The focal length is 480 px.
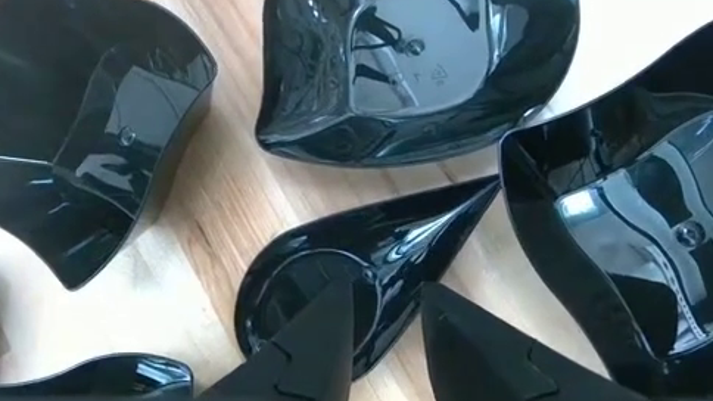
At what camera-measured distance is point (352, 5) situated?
0.149 m

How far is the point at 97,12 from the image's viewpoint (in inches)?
6.41

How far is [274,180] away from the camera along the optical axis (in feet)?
0.538

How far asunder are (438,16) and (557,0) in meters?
0.035

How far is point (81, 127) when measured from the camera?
0.181 m

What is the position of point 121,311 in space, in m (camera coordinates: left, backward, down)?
(0.087, -0.172, 0.041)

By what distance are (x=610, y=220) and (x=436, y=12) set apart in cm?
8.0

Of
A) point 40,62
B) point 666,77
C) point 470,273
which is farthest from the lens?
point 40,62

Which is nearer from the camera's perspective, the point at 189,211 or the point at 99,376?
the point at 99,376

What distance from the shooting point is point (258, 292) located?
149 mm

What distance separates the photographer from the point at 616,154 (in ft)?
0.452

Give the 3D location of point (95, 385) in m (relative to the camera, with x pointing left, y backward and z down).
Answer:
(0.077, -0.136, 0.055)

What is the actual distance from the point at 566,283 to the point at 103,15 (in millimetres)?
172

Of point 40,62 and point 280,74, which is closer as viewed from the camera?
point 280,74

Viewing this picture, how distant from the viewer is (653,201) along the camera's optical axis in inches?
5.32

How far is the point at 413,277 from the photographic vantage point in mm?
136

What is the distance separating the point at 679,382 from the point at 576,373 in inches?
3.39
